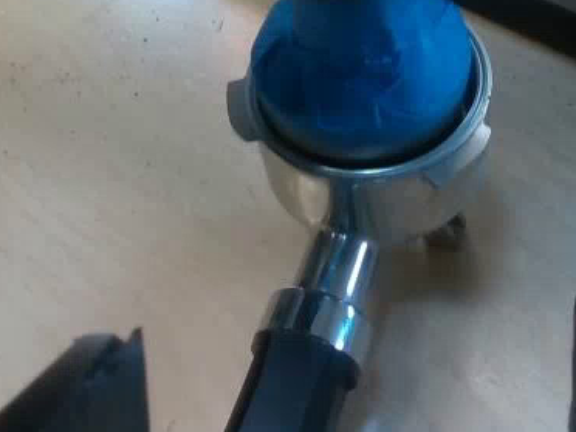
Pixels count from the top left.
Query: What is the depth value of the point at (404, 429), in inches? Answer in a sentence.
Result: The z-distance from the camera to the point at (404, 429) is 9.5 in.
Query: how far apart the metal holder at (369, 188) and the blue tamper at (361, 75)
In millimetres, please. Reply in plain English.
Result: Straight-line distance, the metal holder at (369, 188) to the blue tamper at (361, 75): 27 mm.
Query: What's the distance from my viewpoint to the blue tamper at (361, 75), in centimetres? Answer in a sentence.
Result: The camera sees the blue tamper at (361, 75) at a depth of 20.1 cm.
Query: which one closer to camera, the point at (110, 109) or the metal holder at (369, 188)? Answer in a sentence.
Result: Checking the point at (110, 109) against the metal holder at (369, 188), the one with less depth is the metal holder at (369, 188).
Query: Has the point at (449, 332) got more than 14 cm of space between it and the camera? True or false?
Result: true
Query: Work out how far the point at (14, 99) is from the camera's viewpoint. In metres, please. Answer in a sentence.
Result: The point at (14, 99) sits 0.333 m from the camera.
